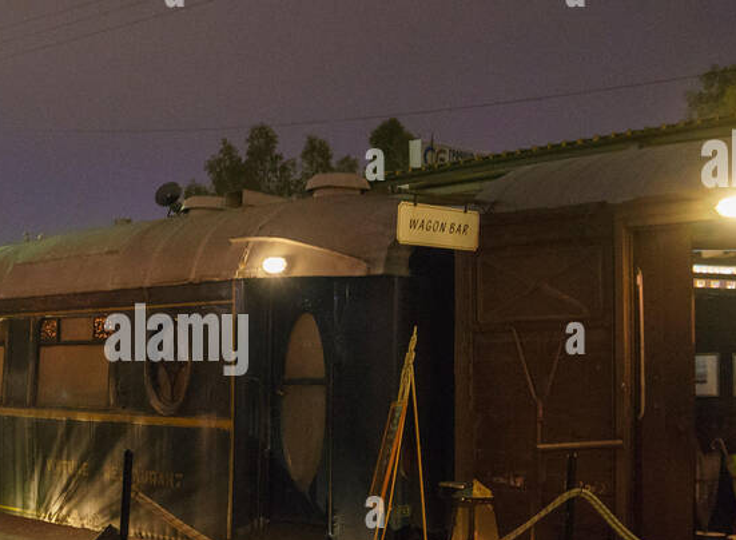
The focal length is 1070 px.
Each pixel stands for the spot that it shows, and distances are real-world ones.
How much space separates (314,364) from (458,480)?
173cm

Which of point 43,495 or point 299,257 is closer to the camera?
point 299,257

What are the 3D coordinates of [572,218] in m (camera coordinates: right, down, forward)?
(1.69, -0.41, 9.64)

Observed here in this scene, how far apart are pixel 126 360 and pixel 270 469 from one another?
83.5 inches

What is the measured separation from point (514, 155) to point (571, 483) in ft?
35.9

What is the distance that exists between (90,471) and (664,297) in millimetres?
6102

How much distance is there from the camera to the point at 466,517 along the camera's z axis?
321 inches

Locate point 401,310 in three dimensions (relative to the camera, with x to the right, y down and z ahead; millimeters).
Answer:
(289, 382, 10036)

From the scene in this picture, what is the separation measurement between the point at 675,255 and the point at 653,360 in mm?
868

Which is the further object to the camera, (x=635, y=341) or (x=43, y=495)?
(x=43, y=495)

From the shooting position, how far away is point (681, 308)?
30.7ft

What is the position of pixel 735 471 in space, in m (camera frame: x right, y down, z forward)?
(3.93, 2.22, 12.31)

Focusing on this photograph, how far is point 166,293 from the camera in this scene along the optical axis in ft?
35.1

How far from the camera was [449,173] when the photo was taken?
16886mm

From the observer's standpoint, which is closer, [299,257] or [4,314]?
[299,257]

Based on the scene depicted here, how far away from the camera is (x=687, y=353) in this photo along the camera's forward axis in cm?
930

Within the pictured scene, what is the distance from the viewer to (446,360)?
10359 mm

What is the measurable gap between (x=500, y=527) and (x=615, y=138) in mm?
7311

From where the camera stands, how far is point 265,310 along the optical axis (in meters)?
10.4

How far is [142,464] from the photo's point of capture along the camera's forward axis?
35.2ft

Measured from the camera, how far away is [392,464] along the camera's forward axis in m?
8.26
